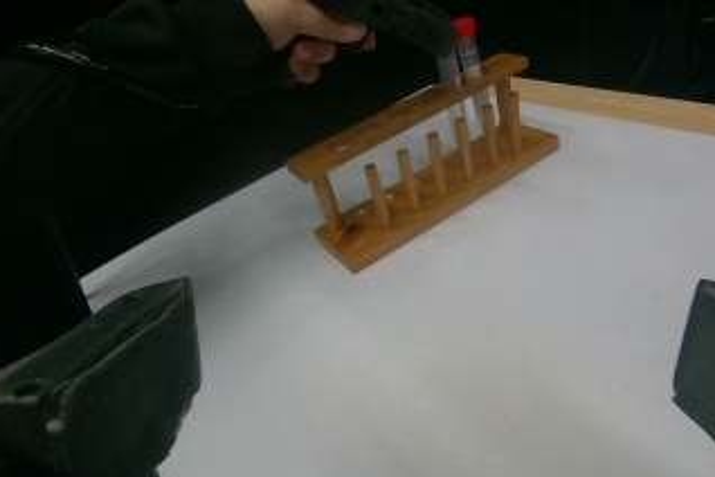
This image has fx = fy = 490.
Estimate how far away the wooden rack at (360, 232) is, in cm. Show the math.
Real span ~ 19.9 cm
Edge pixels: (324, 214), (518, 114)
Span in pixels = sqrt((518 - 324)**2 + (214 - 114)**2) = 218 px
Depth = focal length * real span / span in pixels = 490 * 19.9 / 218 = 44.7 cm
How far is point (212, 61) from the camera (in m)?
0.353
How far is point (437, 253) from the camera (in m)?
0.394
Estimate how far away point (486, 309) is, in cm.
33.4
